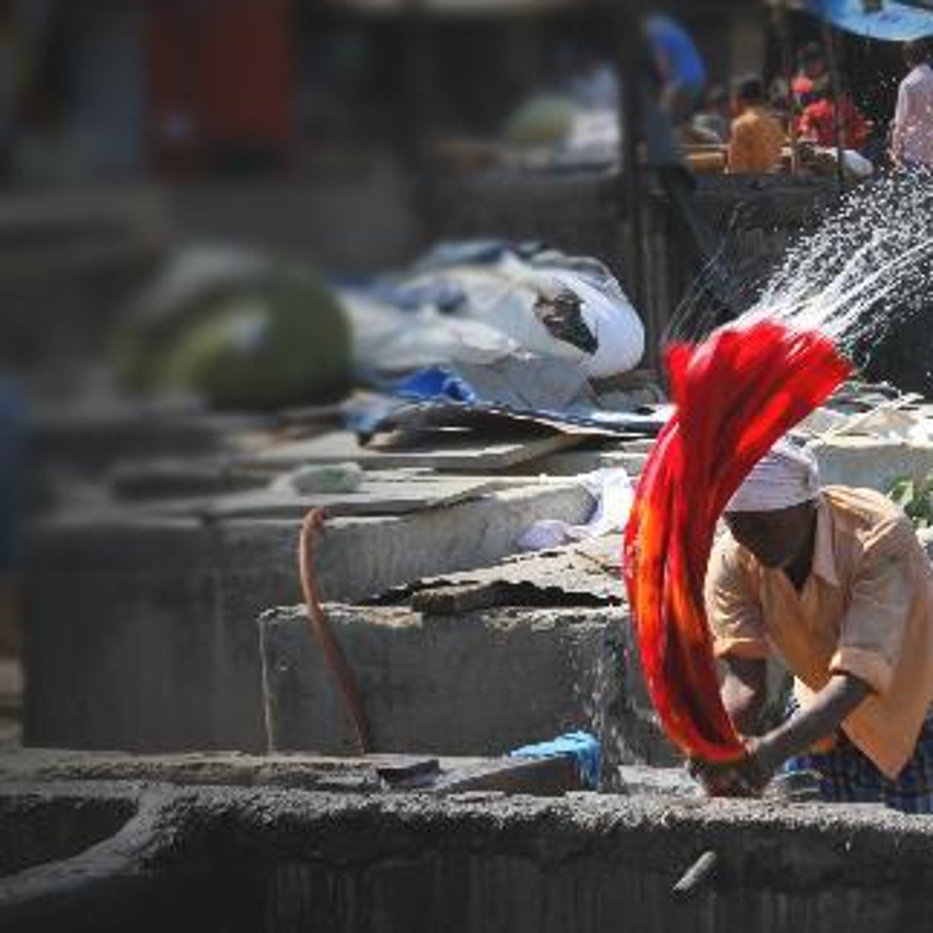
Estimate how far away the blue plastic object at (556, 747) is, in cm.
1260.2
